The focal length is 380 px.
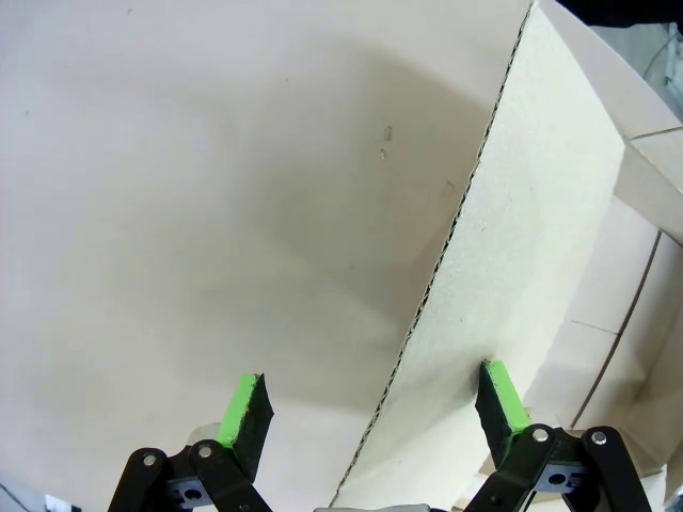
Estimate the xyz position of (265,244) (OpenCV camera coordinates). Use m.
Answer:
(-0.054, -0.020, 0.245)

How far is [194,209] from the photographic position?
0.748ft

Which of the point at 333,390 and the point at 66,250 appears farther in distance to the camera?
the point at 333,390

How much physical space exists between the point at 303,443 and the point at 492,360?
8.69 inches

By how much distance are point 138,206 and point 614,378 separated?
50.5 centimetres

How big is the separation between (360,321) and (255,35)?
0.208m

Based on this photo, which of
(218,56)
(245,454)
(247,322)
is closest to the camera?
(245,454)

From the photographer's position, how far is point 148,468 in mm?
87

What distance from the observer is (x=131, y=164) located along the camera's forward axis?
0.687 feet

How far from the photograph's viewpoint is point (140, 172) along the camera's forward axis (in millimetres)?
212

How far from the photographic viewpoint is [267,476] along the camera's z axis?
0.308 meters

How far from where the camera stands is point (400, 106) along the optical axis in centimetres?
23.6

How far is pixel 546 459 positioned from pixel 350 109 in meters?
0.218

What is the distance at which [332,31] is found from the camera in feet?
0.693

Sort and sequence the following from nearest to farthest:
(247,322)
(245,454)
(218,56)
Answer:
(245,454), (218,56), (247,322)

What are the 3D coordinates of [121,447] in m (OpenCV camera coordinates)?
(-0.195, 0.148, 0.267)

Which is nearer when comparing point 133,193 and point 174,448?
point 133,193

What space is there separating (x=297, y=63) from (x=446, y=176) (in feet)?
0.415

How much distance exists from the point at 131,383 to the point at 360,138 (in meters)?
0.243

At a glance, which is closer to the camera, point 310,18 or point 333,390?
point 310,18

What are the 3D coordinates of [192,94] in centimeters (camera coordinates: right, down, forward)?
(-9.6, -11.1, 20.5)

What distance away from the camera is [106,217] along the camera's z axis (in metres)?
0.215

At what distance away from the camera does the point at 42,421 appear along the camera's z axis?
24.4 centimetres
